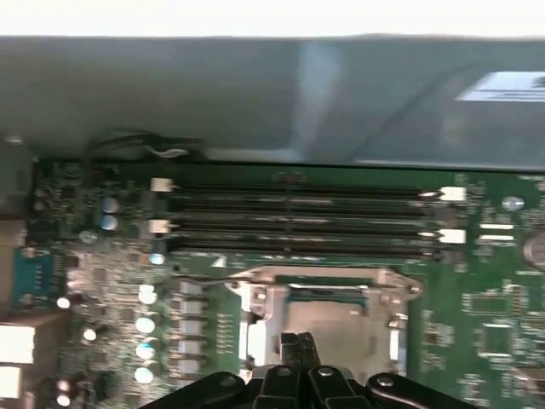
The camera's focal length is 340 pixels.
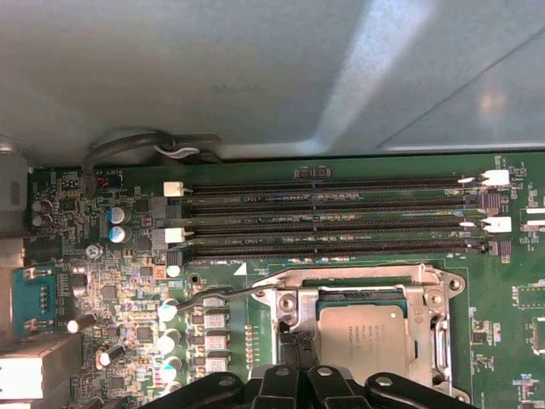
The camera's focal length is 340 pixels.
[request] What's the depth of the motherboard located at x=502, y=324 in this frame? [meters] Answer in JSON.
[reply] {"result_m": 0.161}
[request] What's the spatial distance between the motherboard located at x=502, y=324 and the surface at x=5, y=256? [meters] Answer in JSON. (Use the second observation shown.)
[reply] {"result_m": 0.230}
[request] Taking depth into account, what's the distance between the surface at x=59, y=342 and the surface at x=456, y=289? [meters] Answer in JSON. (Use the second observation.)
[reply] {"result_m": 0.188}
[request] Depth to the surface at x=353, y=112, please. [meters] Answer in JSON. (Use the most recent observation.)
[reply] {"result_m": 0.099}
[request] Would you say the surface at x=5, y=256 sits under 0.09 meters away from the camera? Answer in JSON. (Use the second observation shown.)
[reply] {"result": false}
